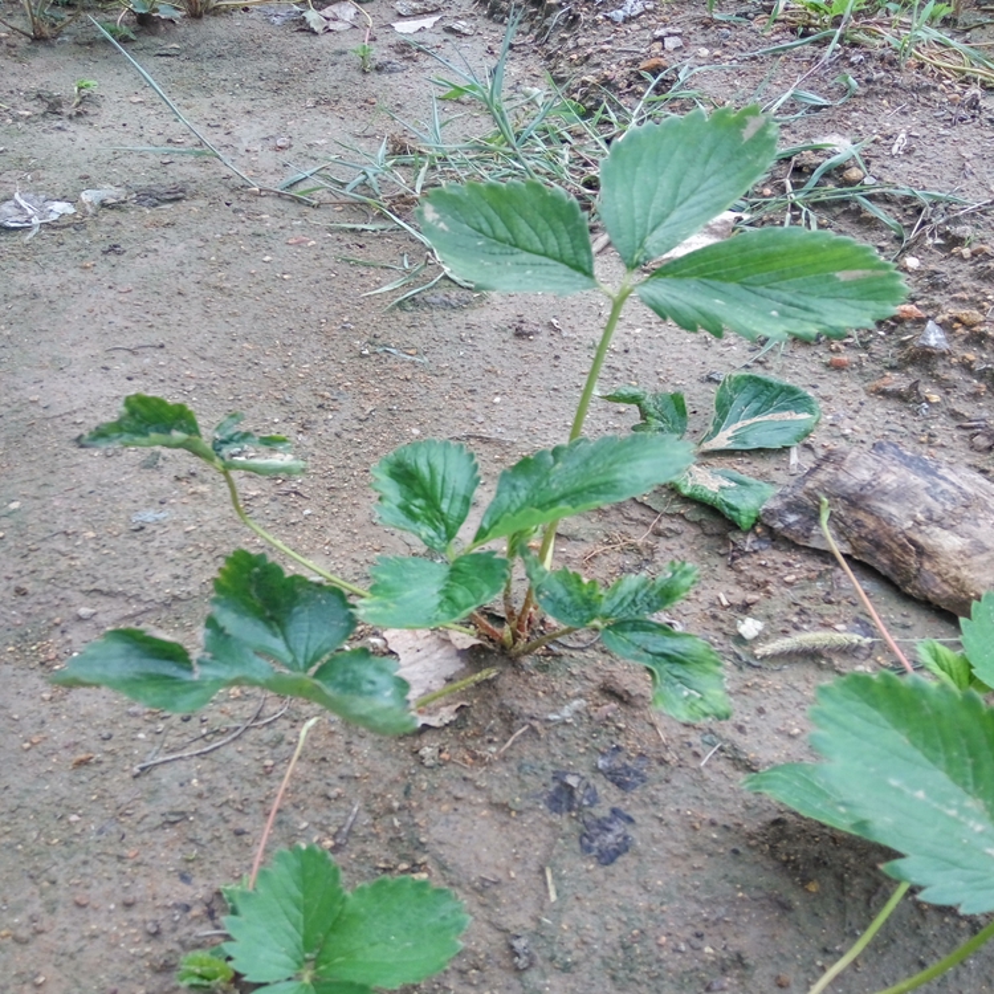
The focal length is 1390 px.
Operator: What's the camera depth reading for the green stem at pixel (587, 398)? Reply in plain English.
Robot: About 34 cm.
Operator: What's the camera depth reading for the strawberry plant at pixel (534, 485)? Reply in plain English.
Robot: About 32 cm.
Operator: What's the camera depth reading for the green leaf at pixel (775, 286)? Reply in plain English.
Robot: About 32 cm.
Operator: What's the camera depth reading for the thin twig at pixel (280, 799)? Reply in plain English.
Robot: About 35 cm.
Operator: Before the grasp: does the strawberry plant at pixel (534, 485) fit within a 10 cm grip aperture?
Robot: no
